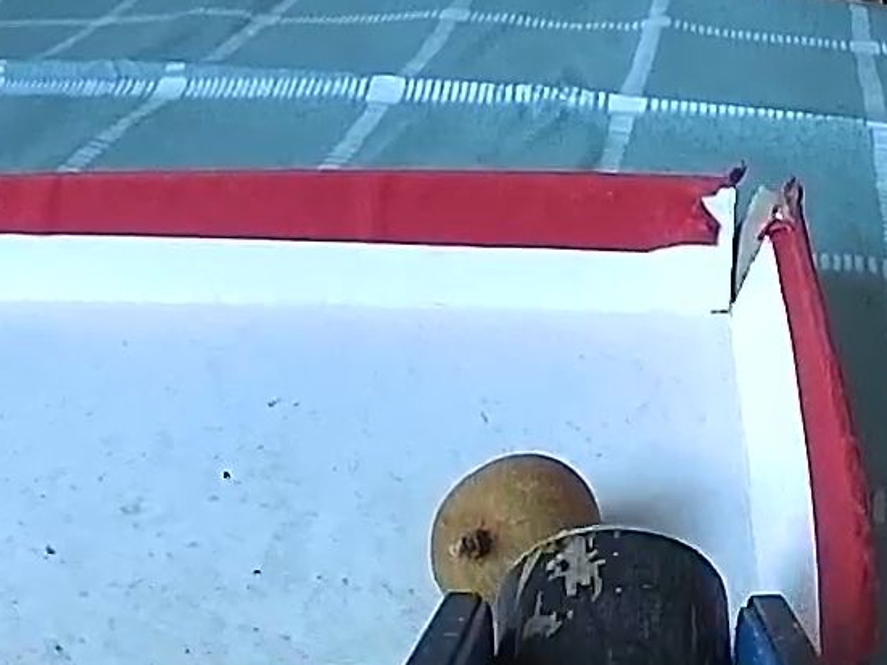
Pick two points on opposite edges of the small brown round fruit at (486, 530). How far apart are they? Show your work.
Actual size ≈ 3.0 cm
Opposite edges: (431, 571), (571, 469)
Apparent size = √((571 - 431)² + (571 - 469)²) = 173 px
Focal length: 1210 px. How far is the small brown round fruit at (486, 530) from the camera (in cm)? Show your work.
Distance from the camera = focal length × actual size / apparent size = 1210 × 3.0 / 173 = 21.0 cm
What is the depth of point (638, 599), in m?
0.138
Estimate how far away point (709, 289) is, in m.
0.294
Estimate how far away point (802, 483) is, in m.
0.214
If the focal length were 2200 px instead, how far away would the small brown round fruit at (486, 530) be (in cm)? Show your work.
Distance from the camera = focal length × actual size / apparent size = 2200 × 3.0 / 173 = 38.2 cm
